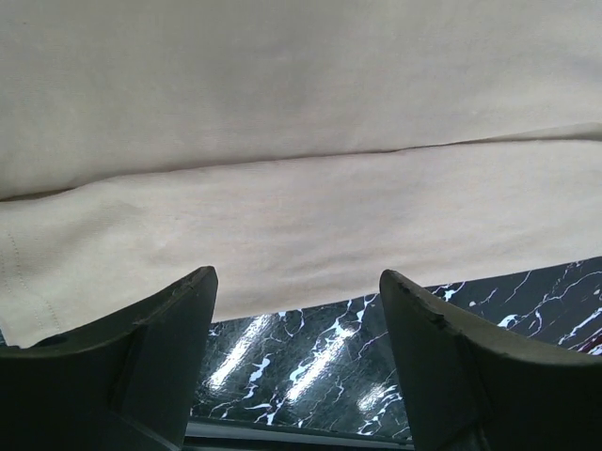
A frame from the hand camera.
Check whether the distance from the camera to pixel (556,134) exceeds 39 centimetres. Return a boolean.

false

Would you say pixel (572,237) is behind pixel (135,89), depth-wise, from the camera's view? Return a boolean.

true

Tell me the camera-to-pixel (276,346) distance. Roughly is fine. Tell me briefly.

It's about 27 centimetres away.

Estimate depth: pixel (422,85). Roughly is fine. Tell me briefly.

Pixel (422,85) sits about 18 centimetres away.

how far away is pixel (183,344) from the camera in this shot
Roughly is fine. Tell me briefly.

I'd estimate 11 centimetres.

